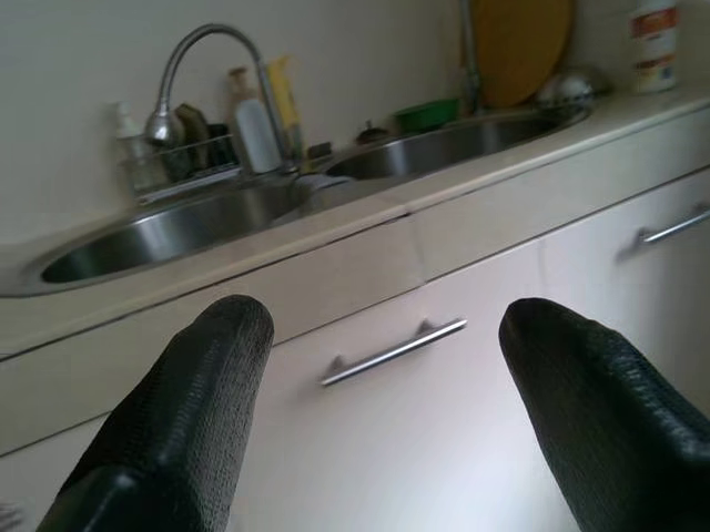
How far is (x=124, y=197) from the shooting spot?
0.823 metres

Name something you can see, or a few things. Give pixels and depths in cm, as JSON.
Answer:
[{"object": "metal bar handle", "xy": [392, 350], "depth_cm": 40.9}, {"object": "white bottle", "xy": [253, 130], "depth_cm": 81.7}, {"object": "curved faucet", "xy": [171, 69], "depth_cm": 62.2}]

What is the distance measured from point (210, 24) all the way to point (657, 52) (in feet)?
2.104

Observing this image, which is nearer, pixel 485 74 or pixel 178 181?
pixel 178 181

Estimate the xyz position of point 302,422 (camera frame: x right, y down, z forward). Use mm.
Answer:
(-53, 148, 417)

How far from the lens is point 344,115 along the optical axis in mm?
929

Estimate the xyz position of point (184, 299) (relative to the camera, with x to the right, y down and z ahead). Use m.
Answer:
(-0.133, 0.028, 0.343)

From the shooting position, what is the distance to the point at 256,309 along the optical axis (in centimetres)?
9.8

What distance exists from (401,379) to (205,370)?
397 mm

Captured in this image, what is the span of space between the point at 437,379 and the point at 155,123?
48.3cm

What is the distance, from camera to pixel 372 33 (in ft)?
2.969

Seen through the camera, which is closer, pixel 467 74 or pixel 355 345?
pixel 355 345

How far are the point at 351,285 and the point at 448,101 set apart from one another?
0.634 m

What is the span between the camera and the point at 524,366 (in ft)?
0.300

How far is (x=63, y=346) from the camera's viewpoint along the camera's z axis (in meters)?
0.319

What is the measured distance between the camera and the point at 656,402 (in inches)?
2.39

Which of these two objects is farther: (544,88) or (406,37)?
(406,37)

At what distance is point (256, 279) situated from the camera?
14.25 inches
